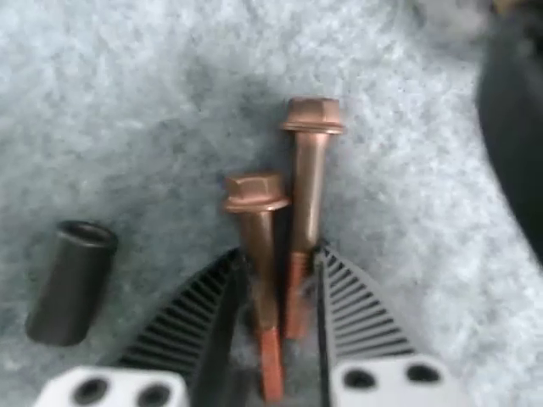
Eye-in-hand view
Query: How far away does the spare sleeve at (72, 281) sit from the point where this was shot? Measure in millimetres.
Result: 108
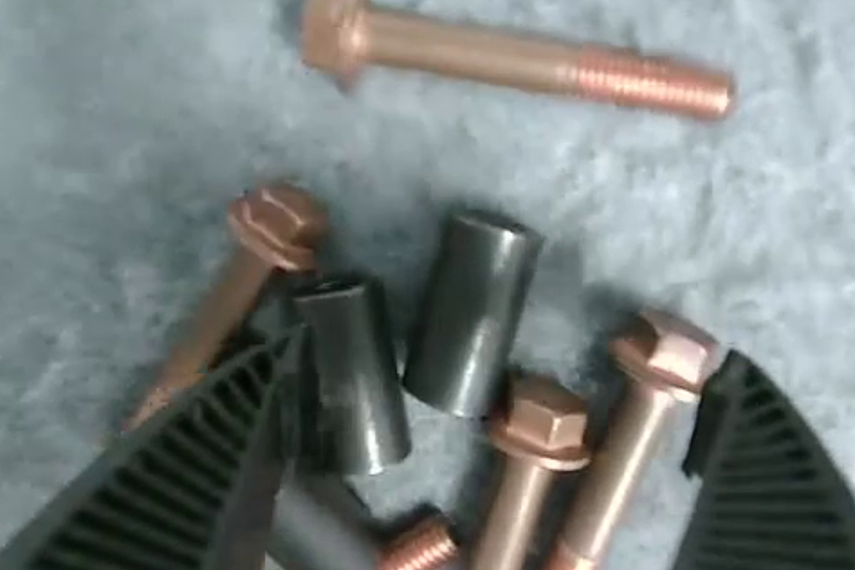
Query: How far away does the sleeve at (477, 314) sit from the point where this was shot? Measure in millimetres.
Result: 139
